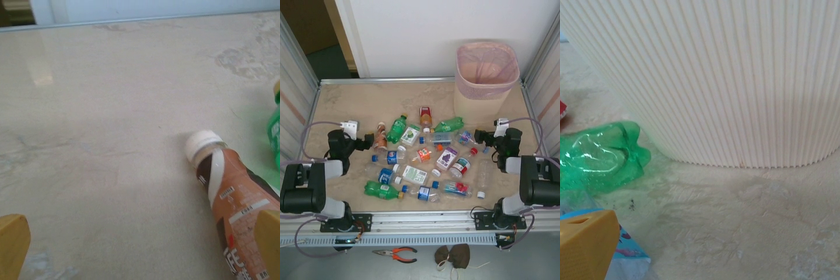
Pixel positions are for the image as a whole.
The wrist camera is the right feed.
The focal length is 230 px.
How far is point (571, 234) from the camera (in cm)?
7.1
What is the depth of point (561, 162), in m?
0.171
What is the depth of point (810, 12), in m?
0.090
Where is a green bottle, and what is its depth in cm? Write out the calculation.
Position in the image: (593, 155)
Opposite edges: (588, 129), (602, 192)
Size in the image = √((602 − 588)² + (192 − 129)²) = 65 px
Physical size ≈ 5.0 cm
Depth = focal length × physical size / size in the image = 230 × 5.0 / 65 = 17.7 cm
